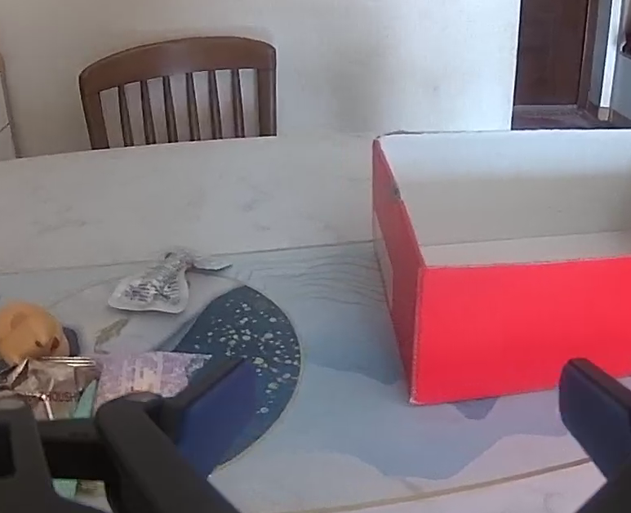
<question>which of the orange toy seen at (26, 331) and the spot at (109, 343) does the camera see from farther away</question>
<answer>The spot at (109, 343)</answer>
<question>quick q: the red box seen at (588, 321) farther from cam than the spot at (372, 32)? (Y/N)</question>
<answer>N</answer>
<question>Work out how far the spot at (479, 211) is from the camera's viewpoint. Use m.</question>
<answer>0.545 m</answer>
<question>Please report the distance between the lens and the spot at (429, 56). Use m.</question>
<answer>1.409 m</answer>
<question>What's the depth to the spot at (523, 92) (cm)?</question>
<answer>312.8 cm</answer>
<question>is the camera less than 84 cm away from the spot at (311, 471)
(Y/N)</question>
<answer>Y</answer>
